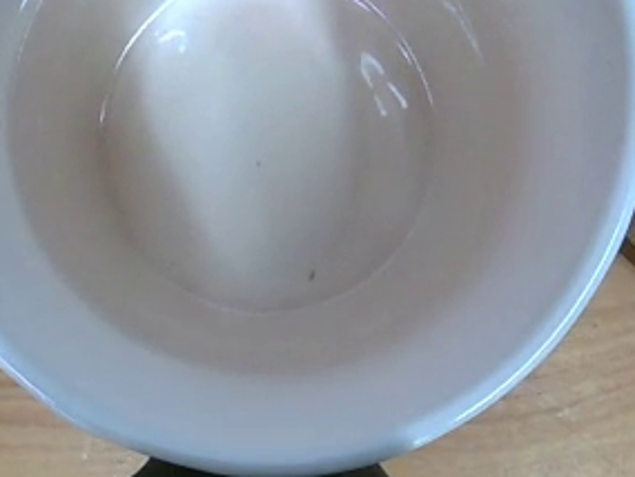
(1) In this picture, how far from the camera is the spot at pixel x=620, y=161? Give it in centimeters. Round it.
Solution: About 10 cm.
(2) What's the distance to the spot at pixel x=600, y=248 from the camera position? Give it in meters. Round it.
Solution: About 0.10 m.
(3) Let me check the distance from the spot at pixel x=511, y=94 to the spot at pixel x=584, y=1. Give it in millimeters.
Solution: About 17 mm.
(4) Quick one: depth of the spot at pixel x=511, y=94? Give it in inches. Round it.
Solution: About 5 in.
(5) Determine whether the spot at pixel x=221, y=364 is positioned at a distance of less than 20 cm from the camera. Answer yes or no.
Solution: Yes.
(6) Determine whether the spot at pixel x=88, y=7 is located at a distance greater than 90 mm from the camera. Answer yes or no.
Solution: Yes.
